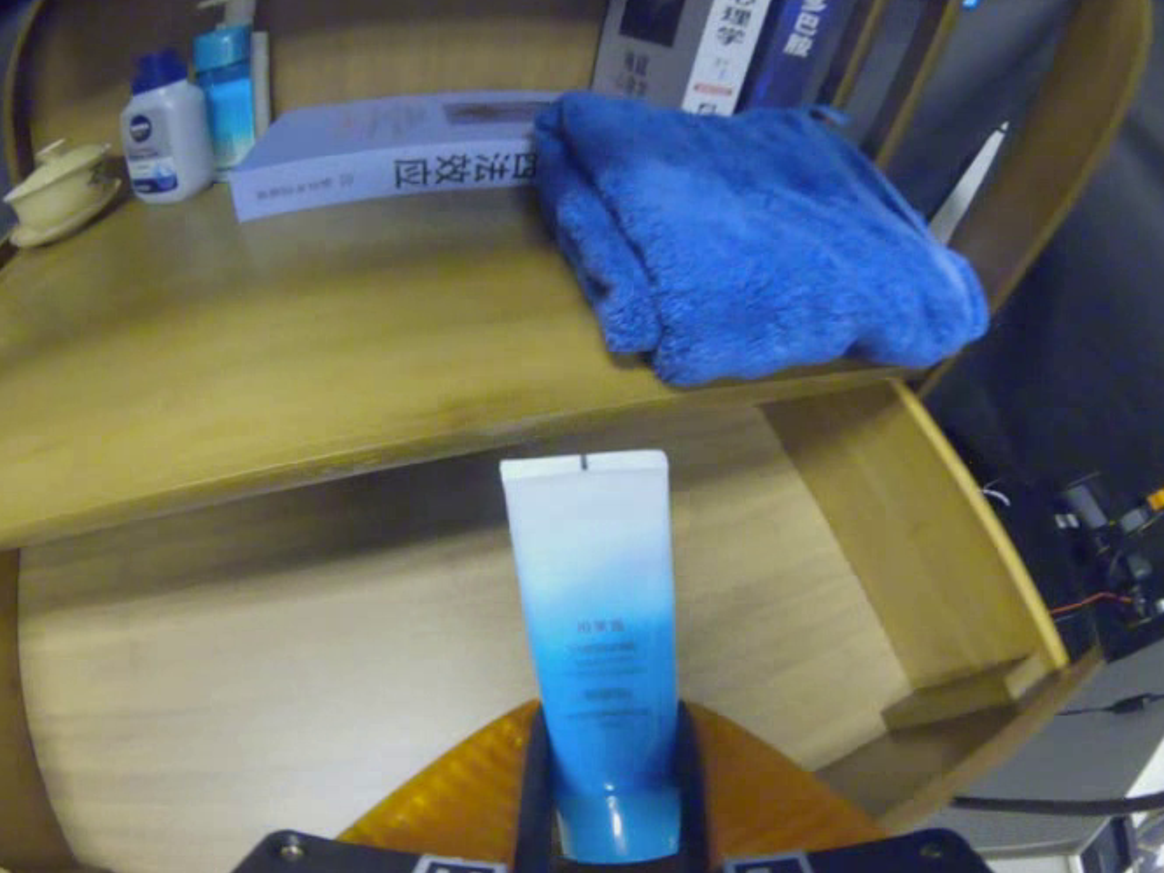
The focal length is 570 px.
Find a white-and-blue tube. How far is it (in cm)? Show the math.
Location: (594, 635)
Edges: (533, 665), (675, 653)
Span in the image = √((675 − 533)² + (665 − 653)²) = 143 px
Physical span ≈ 3.3 cm
Distance from the camera = focal length × physical span ÷ span in the image = 570 × 3.3 ÷ 143 = 13.2 cm
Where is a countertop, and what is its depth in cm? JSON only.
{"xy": [186, 371], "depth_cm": 16.5}
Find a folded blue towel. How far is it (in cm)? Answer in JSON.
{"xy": [746, 242], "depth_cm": 16.6}
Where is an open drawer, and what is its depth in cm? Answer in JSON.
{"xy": [272, 669], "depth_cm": 21.8}
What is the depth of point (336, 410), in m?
0.168
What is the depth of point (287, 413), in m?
0.163
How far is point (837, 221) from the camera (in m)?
0.187
